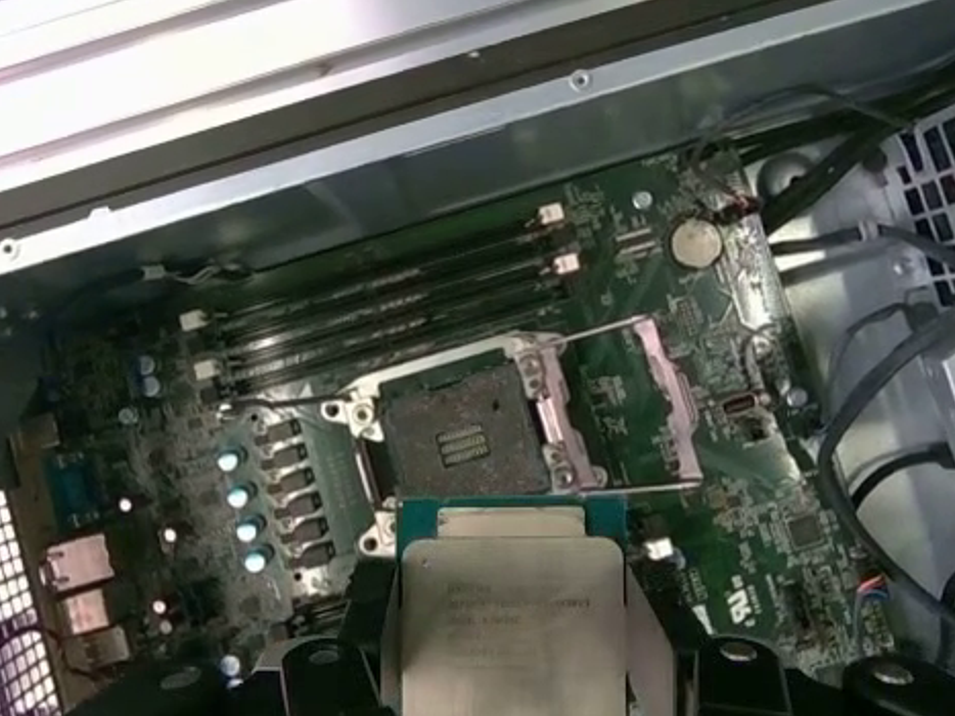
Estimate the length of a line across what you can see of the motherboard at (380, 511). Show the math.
Actual size ≈ 30.6 cm
Opposite edges: (45, 599), (815, 399)
Size in the image = √((815 - 45)² + (599 - 399)²) = 796 px
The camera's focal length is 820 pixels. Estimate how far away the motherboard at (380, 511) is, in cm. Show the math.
Distance = focal length × actual size / size in the image = 820 × 30.6 / 796 = 31.5 cm
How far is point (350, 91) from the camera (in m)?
0.188
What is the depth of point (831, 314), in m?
0.343
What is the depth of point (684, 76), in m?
0.195
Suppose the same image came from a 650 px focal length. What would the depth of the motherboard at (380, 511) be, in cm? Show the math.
Distance = focal length × actual size / size in the image = 650 × 30.6 / 796 = 25.0 cm
